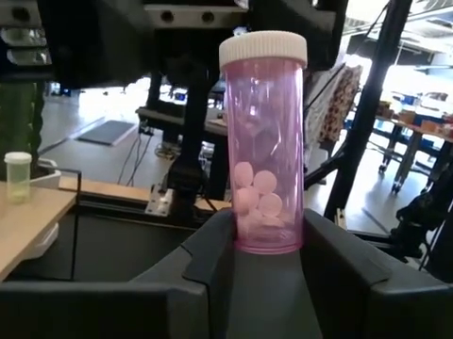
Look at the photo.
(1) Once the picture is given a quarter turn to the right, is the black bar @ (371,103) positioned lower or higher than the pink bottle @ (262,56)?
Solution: lower
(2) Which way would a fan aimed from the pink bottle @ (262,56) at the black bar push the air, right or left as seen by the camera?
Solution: right
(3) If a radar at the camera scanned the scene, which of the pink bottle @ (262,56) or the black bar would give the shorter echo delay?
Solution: the pink bottle
